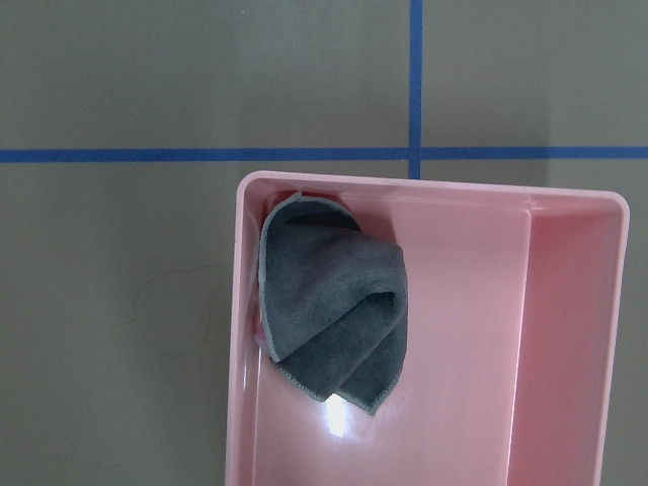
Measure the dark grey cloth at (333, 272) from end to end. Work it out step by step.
Real size: about 15.1 cm
Endpoints: (333, 201), (333, 393)
Size in pixels = 393 - 201 = 192 px
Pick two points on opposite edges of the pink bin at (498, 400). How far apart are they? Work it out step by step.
Real size: about 24.6 cm
Endpoints: (232, 328), (614, 345)
Size in pixels = sqrt((614 - 232)^2 + (345 - 328)^2) = 382 px
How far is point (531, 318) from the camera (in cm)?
39.0
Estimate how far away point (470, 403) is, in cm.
40.3
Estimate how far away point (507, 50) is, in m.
0.381
